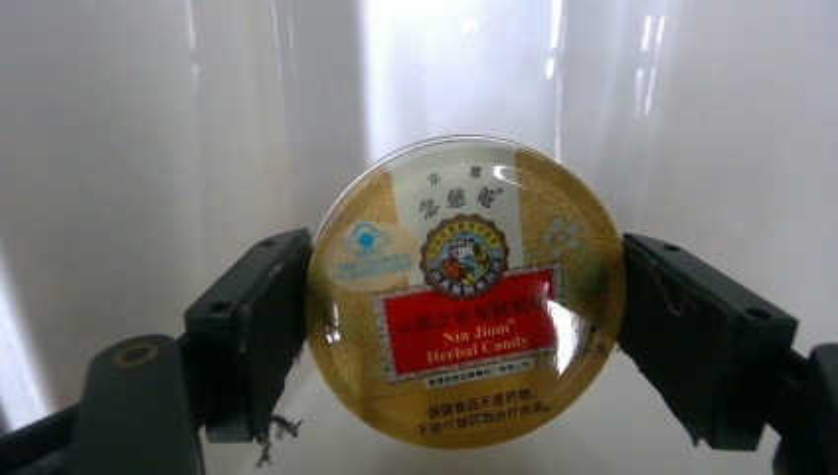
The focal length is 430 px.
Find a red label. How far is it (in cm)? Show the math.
Location: (445, 331)
Edges: (389, 337), (549, 309)
Span in the image = sqrt((549 - 389)**2 + (337 - 309)**2) = 162 px
True span ~ 3.3 cm
Depth = focal length * true span / span in the image = 430 * 3.3 / 162 = 8.8 cm
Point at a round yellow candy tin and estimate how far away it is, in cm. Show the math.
Location: (467, 295)
Edges: (309, 291), (623, 291)
Span in the image = 623 - 309 = 314 px
True span ~ 6.5 cm
Depth = focal length * true span / span in the image = 430 * 6.5 / 314 = 8.9 cm
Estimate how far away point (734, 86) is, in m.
0.182
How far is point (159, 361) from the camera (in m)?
0.062
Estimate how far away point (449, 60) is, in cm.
17.0
